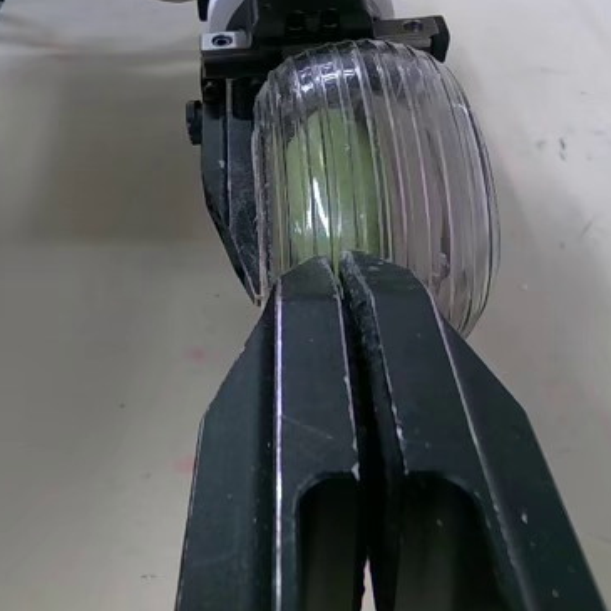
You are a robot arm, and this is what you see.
Ignore everything else; how wide is the green soap, in centimetres? Number only. -> 1.7
What's the depth of the green soap in this frame, in centimetres? Number only. -> 12.0
